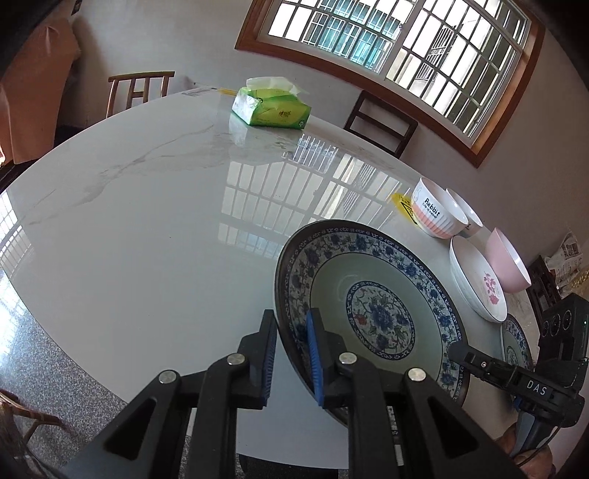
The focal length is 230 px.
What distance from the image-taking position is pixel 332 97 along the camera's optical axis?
36.36 inches

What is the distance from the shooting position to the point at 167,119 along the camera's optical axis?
304mm

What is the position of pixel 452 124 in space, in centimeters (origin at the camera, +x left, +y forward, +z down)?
(-97.6, 91.9, -78.4)

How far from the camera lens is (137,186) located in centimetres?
18.9

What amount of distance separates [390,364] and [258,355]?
4.79 inches

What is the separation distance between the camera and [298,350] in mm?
112

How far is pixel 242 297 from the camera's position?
0.159 meters

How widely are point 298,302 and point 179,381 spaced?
0.091 m

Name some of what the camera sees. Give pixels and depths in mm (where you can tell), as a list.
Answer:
- green tissue pack (272, 106): 353 mm
- pink bowl (507, 264)
- white desk (146, 221): 168 mm
- small plate (515, 342)
- large blue-and-white plate (368, 313): 173 mm

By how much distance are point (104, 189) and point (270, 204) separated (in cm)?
18.6

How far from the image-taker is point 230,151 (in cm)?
28.4

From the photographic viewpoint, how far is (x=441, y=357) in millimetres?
163

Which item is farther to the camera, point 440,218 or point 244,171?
point 440,218

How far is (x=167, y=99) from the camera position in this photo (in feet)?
1.224

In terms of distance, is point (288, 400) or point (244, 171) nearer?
point (288, 400)

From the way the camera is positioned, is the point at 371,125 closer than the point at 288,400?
No

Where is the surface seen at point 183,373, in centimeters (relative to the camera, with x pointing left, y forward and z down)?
(6.4, 11.1, 7.1)

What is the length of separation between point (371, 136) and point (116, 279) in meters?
1.244
